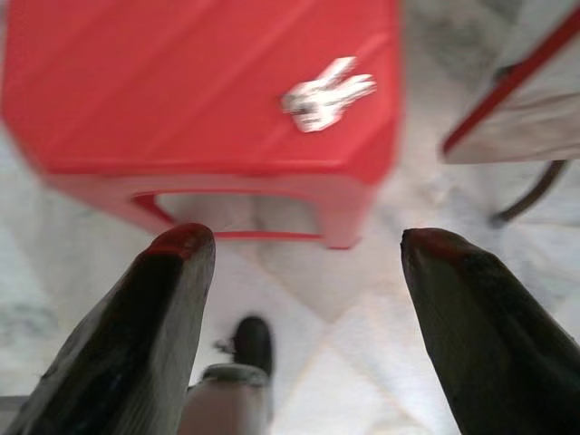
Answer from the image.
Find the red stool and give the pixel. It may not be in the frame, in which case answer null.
column 180, row 82
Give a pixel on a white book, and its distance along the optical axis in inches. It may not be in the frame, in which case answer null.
null
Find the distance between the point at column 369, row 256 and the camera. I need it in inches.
26
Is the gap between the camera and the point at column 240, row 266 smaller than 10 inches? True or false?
false
